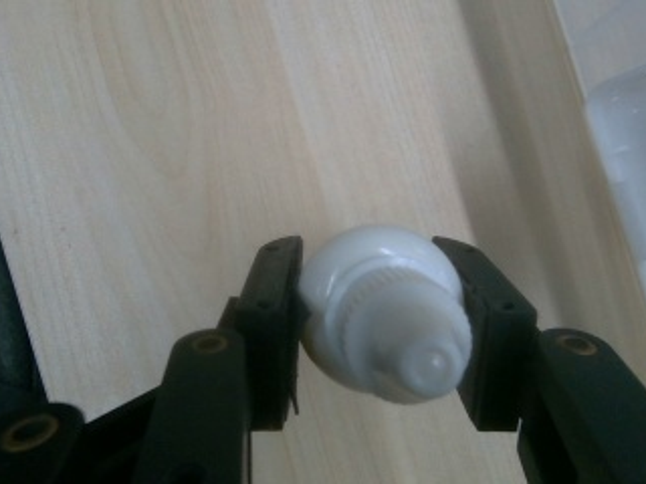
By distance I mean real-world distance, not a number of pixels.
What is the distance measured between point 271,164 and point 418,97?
59mm

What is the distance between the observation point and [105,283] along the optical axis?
152 mm

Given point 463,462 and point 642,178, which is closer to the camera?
point 642,178

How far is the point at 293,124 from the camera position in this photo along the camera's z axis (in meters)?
0.156

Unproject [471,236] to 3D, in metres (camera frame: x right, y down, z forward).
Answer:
(0.054, -0.002, 0.161)

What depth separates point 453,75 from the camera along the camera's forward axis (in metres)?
0.159

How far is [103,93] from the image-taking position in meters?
0.152

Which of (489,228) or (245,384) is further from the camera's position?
(489,228)

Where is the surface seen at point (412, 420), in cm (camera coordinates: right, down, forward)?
(3.3, 6.5, 15.9)

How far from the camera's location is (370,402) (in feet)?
0.518

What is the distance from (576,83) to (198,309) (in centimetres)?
16.2

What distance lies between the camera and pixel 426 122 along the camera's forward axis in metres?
0.159

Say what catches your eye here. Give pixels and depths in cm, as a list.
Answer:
- white bottle [382,311]: 6.9 cm

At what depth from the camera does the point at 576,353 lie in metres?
0.067

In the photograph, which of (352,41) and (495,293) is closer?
(495,293)

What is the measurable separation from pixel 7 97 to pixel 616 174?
19.0 cm

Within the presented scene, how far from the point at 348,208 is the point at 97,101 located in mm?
95

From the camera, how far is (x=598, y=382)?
6.1 centimetres
